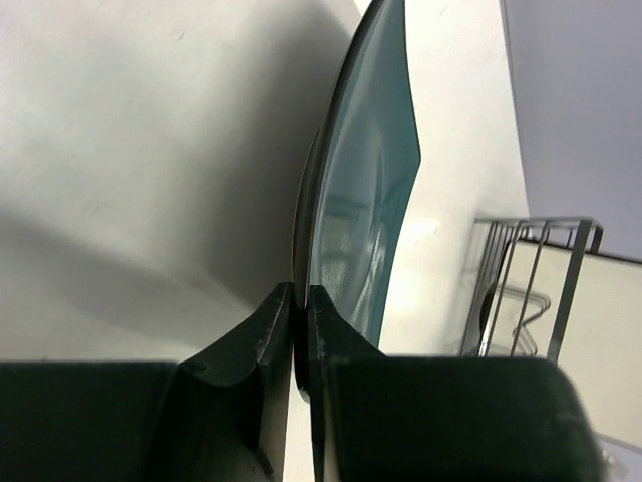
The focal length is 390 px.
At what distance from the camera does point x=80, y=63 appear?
Around 123 mm.

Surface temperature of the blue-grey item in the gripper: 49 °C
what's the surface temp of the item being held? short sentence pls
Its surface temperature is 49 °C.

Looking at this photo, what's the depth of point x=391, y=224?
Around 223 mm.

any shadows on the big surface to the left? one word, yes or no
Yes

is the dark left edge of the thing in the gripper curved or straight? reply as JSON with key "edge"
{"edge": "curved"}

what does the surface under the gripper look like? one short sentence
It's a pale, off-white surface.

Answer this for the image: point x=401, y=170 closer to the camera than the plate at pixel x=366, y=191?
Nope.

